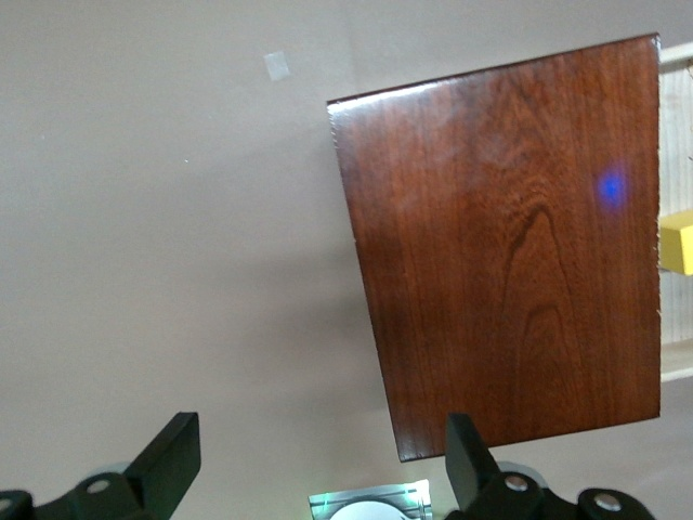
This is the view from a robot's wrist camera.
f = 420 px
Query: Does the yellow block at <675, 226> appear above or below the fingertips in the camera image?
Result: Above
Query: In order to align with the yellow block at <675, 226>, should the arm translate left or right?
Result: Right
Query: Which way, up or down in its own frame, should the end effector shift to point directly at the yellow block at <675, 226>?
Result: Up
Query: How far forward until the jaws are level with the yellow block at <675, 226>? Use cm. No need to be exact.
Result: Around 26cm
